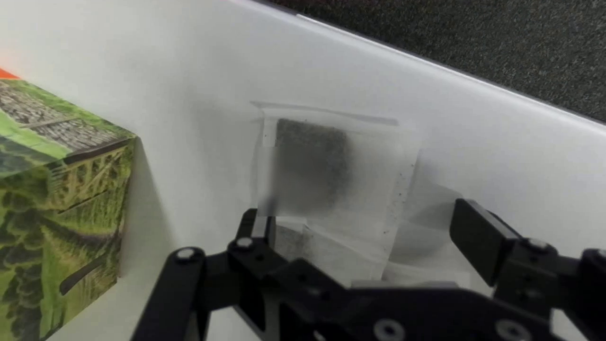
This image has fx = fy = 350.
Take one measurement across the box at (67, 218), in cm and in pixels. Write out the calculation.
Real size ~ 13.6 cm
Edges: (67, 102), (67, 321)
Size in pixels = 321 - 102 = 219 px
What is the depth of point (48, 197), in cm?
16.1
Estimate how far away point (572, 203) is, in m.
0.15
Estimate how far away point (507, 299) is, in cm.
8.6
